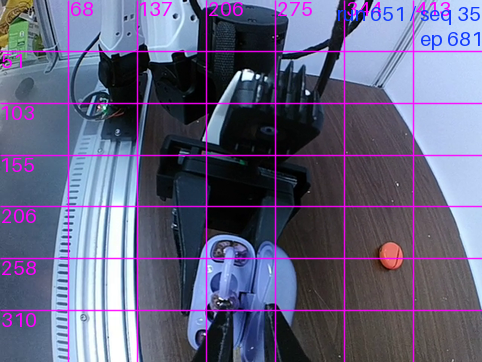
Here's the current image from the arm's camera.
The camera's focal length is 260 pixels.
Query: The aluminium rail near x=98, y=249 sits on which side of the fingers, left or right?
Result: left
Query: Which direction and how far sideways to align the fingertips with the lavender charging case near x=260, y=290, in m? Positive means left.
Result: -0.005
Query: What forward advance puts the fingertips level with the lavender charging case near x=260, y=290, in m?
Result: 0.017
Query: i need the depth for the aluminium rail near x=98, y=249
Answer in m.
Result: 0.317
